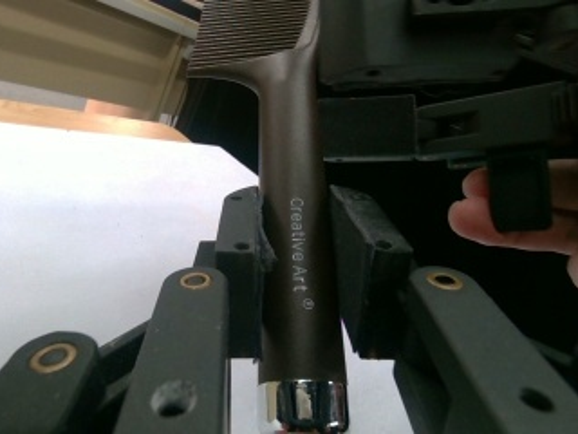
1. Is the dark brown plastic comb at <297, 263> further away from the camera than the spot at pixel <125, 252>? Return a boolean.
false
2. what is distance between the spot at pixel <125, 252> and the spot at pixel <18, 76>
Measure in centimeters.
146.1 centimeters
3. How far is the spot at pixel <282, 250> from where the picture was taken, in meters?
0.093 meters
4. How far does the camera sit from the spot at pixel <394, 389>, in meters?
0.242 meters
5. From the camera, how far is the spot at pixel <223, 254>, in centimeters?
7.7 centimeters
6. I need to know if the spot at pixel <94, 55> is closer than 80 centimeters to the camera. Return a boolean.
false
